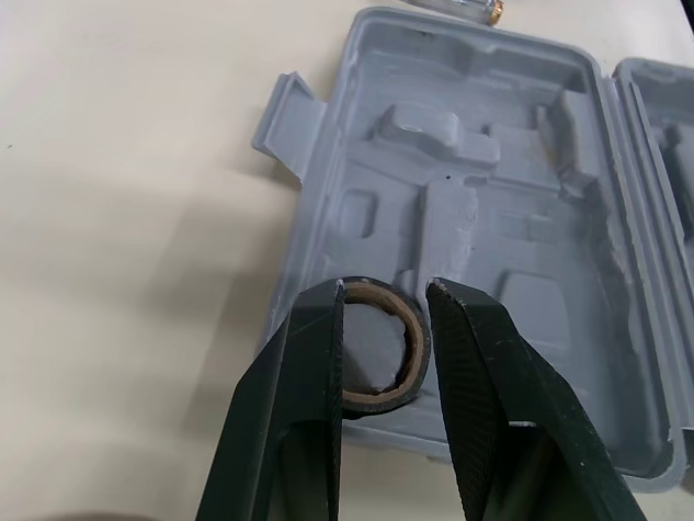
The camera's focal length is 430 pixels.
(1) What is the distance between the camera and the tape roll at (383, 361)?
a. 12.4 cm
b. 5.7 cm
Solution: a
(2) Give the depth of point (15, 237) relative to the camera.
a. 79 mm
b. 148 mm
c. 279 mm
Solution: b
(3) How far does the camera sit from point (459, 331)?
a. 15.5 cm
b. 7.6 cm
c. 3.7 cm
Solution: b
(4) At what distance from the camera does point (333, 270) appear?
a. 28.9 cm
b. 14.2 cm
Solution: b
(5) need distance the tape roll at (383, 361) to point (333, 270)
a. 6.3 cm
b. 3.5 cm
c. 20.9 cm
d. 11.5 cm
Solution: b
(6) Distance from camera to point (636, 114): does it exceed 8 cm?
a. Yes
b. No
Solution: a
